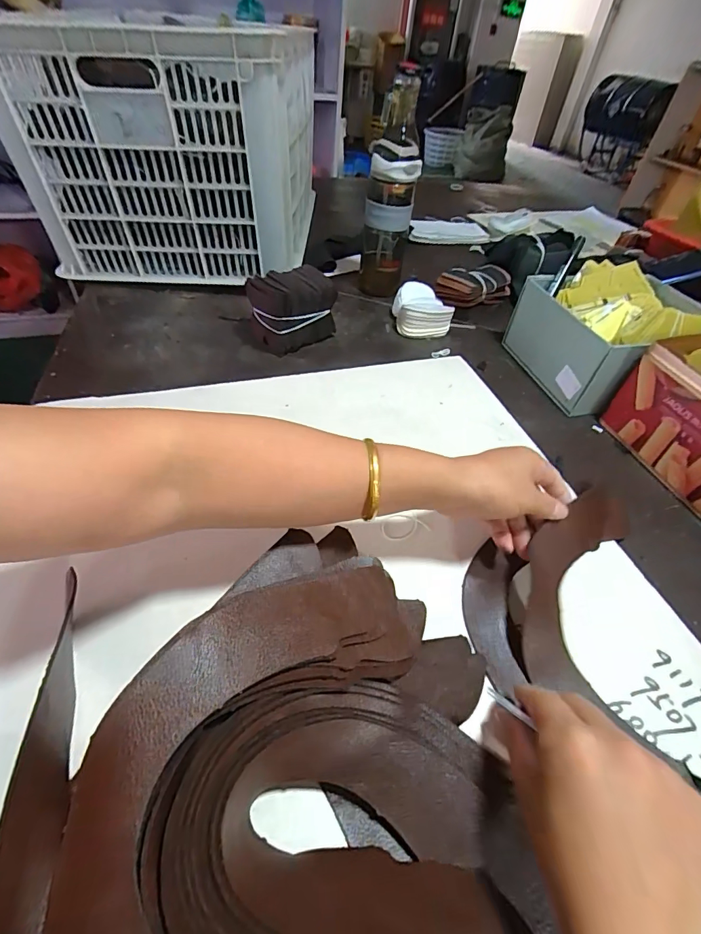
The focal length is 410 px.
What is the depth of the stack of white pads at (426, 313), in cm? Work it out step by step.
Endpoints: (391, 309), (454, 309)
Actual span ≈ 10.5 cm
Span in the image = 454 − 391 = 63 px
Depth = focal length × actual span / span in the image = 410 × 10.5 / 63 = 68.3 cm
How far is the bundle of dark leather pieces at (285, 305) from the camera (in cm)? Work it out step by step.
Endpoints: (246, 296), (337, 296)
Actual span ≈ 13.4 cm
Span in the image = 337 − 246 = 91 px
Depth = focal length × actual span / span in the image = 410 × 13.4 / 91 = 60.4 cm
